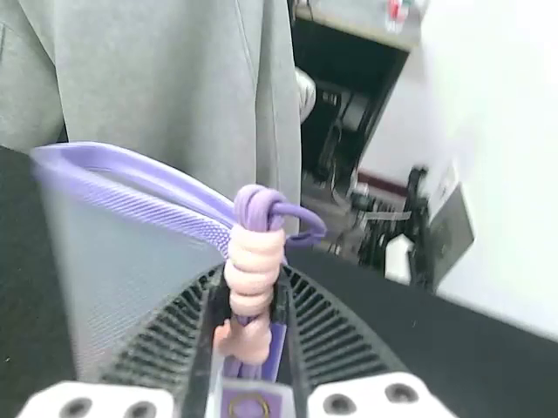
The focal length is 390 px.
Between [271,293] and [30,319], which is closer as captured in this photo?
[271,293]

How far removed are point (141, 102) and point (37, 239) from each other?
0.688 feet

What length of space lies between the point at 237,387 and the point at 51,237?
328 millimetres

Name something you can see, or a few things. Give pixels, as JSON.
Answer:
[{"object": "pouch", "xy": [112, 245]}]

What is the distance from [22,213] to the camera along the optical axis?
40.4 cm

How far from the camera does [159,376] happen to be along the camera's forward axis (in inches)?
3.38

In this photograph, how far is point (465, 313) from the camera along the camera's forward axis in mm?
414

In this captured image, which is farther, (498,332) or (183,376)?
(498,332)

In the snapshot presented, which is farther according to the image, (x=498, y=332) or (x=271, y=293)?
(x=498, y=332)

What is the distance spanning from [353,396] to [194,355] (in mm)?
38

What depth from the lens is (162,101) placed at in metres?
0.506

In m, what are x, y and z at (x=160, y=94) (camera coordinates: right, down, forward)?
(-0.143, -0.138, 0.500)

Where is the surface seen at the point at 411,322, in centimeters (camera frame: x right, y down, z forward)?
(13.7, 11.9, 39.6)

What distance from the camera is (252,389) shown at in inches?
5.36

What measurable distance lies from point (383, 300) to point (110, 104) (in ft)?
1.315

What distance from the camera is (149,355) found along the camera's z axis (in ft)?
0.300

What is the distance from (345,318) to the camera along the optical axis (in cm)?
10.1

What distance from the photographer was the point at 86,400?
0.243 ft
